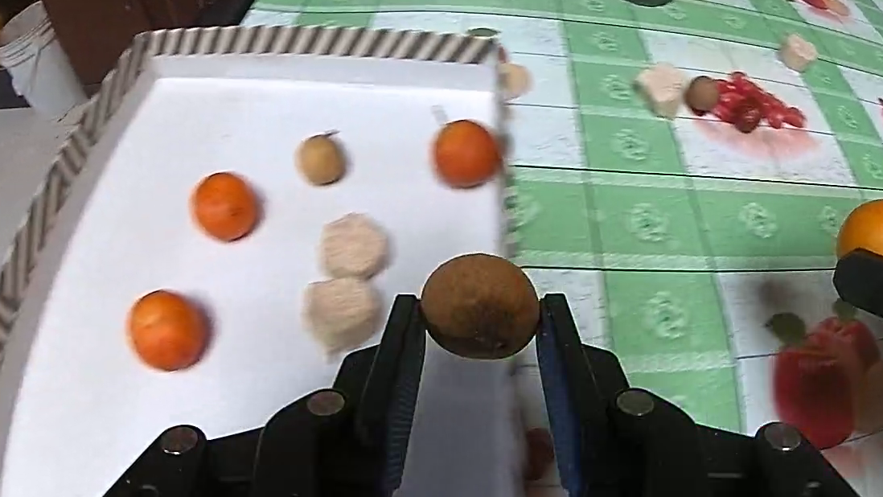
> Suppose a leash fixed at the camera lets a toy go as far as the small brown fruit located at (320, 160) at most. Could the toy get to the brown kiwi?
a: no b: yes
b
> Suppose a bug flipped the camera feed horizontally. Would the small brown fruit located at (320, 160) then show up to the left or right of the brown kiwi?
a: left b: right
b
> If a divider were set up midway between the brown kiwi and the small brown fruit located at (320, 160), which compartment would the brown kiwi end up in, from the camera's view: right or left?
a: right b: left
a
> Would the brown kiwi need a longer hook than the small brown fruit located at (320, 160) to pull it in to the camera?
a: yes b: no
b
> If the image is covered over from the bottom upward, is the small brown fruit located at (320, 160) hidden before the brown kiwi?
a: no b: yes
a
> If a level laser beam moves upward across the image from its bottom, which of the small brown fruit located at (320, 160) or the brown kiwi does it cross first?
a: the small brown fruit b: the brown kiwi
b
